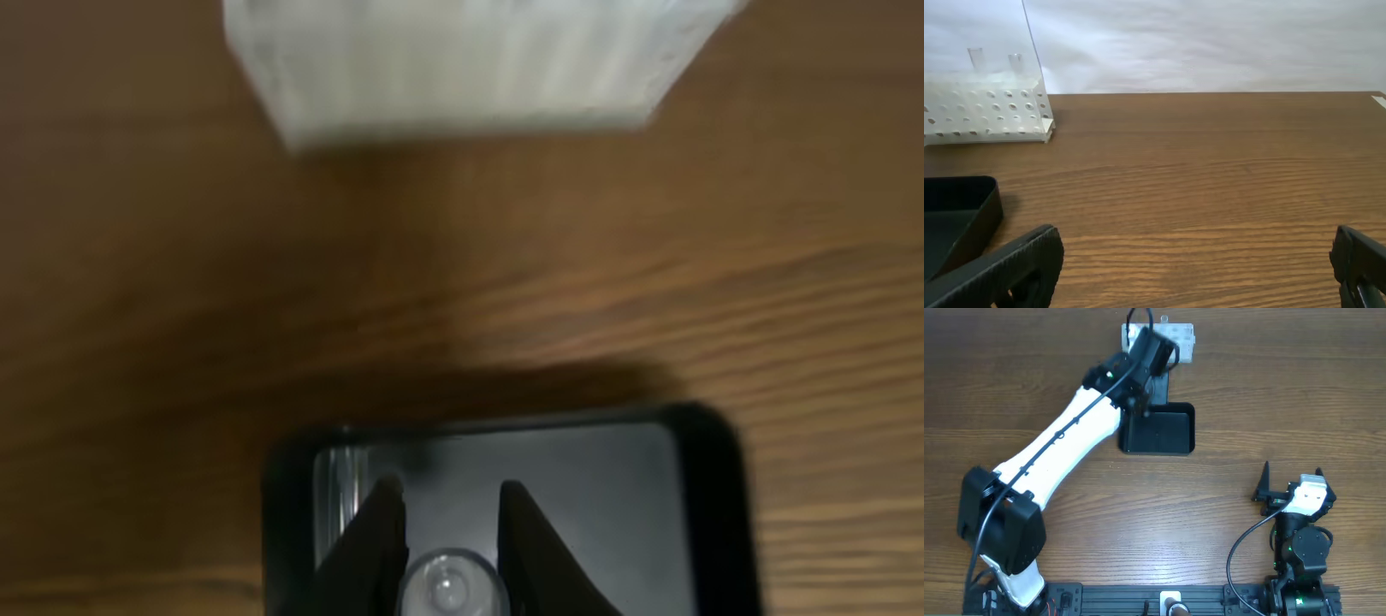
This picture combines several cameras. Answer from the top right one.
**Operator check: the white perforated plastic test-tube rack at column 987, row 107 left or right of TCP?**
left

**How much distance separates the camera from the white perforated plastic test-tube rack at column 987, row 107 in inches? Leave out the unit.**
15.5

